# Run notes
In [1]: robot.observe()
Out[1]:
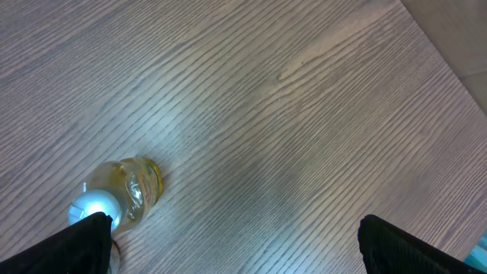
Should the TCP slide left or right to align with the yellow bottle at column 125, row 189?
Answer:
left
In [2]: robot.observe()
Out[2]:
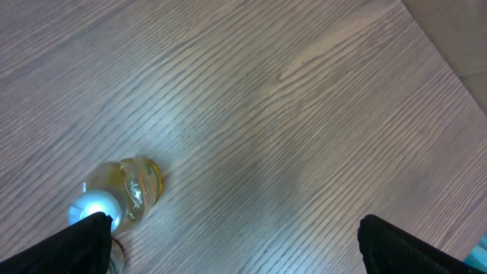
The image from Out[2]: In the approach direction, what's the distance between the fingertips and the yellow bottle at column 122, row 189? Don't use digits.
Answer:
three inches
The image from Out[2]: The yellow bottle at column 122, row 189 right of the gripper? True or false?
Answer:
false
